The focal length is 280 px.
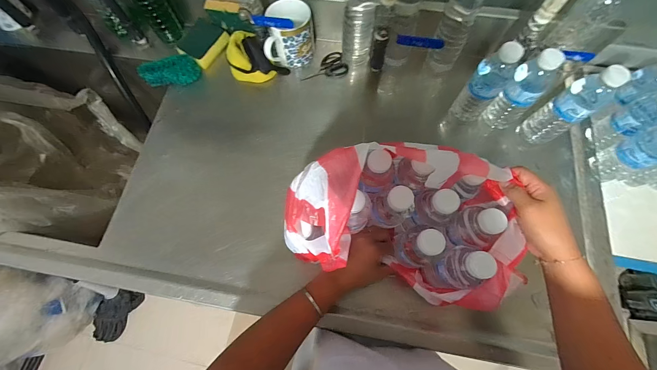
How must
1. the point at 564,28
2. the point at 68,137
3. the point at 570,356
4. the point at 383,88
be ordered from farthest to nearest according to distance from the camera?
the point at 68,137
the point at 383,88
the point at 564,28
the point at 570,356

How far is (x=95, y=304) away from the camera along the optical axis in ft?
4.052

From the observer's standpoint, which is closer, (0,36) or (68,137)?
(0,36)

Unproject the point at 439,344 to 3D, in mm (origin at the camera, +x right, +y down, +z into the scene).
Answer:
(174, 251, 438)

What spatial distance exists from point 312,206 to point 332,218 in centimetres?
2.7

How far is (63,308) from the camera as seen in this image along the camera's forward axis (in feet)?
3.678

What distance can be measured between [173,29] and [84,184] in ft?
1.612

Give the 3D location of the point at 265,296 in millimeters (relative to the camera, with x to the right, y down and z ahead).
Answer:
(-108, 191, 478)

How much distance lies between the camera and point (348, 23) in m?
0.546

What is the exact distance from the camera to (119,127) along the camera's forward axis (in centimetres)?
90.1

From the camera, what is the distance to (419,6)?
1.727ft

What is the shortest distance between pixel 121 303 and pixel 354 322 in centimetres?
135.3

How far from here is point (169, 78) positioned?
0.608 m

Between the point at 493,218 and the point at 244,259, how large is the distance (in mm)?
402

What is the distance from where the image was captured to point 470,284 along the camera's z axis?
36.1 cm

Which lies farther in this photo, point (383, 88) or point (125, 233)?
point (383, 88)

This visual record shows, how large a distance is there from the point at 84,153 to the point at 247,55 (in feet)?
2.430

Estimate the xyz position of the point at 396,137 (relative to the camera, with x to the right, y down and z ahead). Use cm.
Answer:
(18.1, -12.6, 73.7)

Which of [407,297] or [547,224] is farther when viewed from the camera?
[407,297]

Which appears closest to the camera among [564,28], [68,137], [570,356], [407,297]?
[570,356]

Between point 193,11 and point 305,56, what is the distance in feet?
0.987

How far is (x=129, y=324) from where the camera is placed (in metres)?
1.354

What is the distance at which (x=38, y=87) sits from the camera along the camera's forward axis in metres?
0.746
